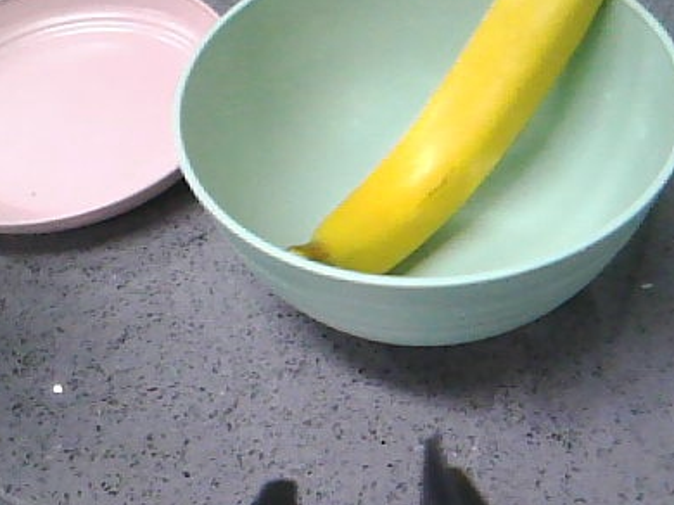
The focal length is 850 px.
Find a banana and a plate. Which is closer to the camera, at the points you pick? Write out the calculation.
Banana: pixel (536, 21), depth ≈ 34.7 cm
Plate: pixel (26, 121), depth ≈ 47.8 cm
Compare the depths: 34.7 < 47.8
Closer to the camera: banana
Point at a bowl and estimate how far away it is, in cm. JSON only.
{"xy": [310, 78], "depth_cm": 40.5}
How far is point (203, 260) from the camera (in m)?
0.412
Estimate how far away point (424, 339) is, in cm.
31.5
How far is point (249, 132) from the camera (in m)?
0.380
